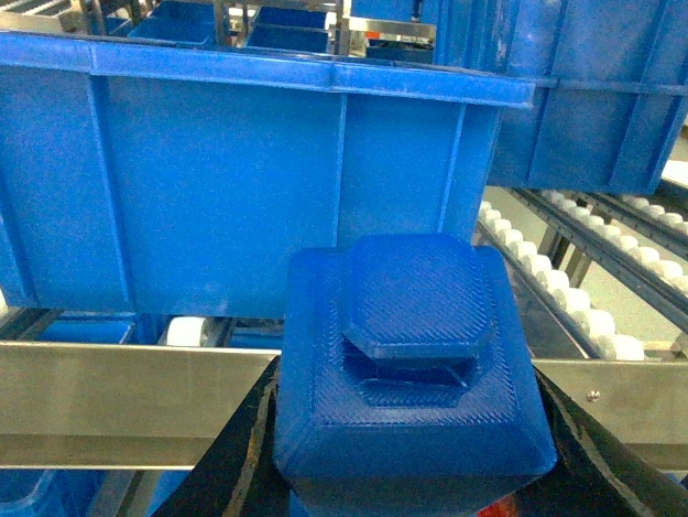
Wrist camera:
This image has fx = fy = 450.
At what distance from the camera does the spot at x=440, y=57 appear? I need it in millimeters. 867 mm
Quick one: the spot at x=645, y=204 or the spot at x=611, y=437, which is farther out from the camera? the spot at x=645, y=204
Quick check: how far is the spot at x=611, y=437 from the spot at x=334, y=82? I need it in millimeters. 202 mm
